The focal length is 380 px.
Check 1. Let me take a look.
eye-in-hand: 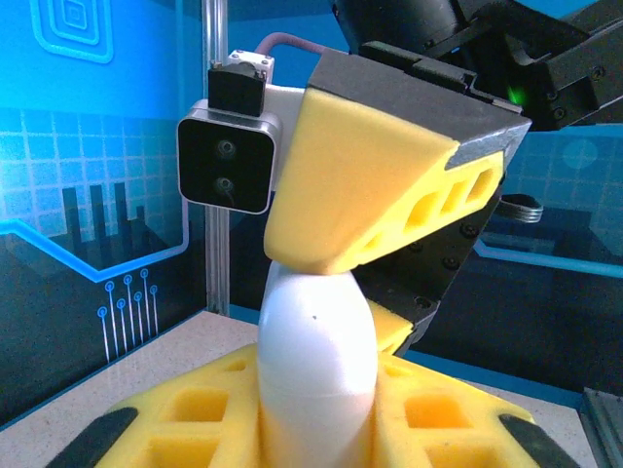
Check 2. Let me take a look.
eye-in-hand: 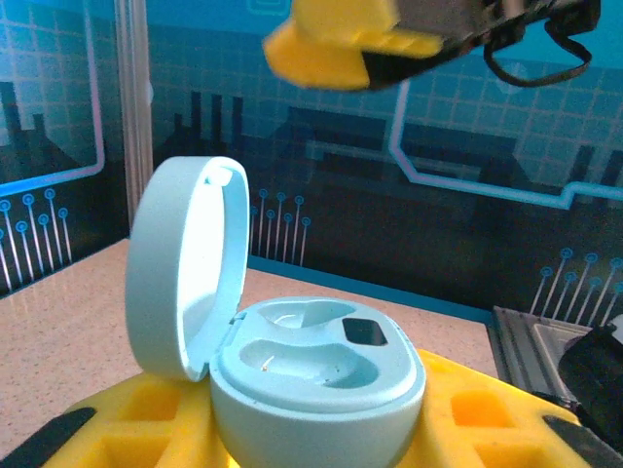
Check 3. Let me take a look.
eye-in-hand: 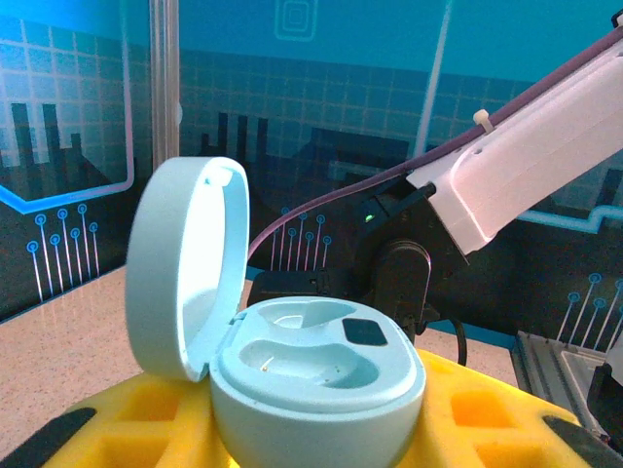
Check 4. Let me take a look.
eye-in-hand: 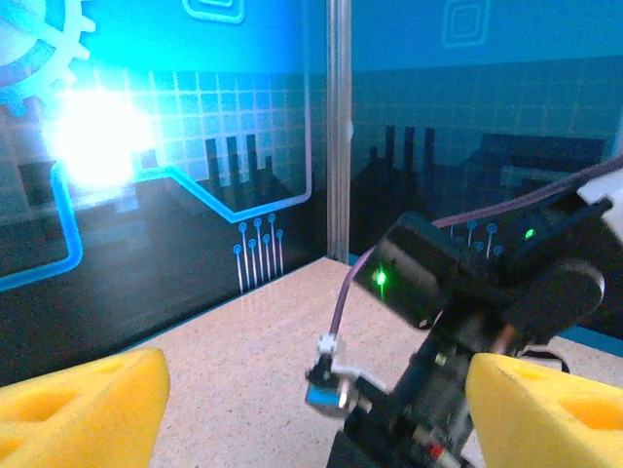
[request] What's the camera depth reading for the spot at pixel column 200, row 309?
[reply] 69.6 cm
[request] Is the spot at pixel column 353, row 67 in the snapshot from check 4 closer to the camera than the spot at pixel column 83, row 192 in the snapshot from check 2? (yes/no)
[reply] no
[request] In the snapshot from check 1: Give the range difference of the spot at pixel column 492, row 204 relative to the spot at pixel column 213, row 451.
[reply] 7.1 cm
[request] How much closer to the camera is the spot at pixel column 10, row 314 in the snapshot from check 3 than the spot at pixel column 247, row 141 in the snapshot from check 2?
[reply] 14.1 cm
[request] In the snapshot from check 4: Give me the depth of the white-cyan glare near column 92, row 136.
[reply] 50.7 cm
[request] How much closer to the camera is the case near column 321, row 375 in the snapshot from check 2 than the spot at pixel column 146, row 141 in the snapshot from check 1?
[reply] 59.0 cm
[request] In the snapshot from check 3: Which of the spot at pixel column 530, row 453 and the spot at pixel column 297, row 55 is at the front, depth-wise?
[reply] the spot at pixel column 530, row 453
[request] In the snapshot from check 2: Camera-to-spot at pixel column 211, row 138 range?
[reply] 72.3 cm
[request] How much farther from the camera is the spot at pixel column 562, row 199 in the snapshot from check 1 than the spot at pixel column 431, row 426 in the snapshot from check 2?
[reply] 52.2 cm
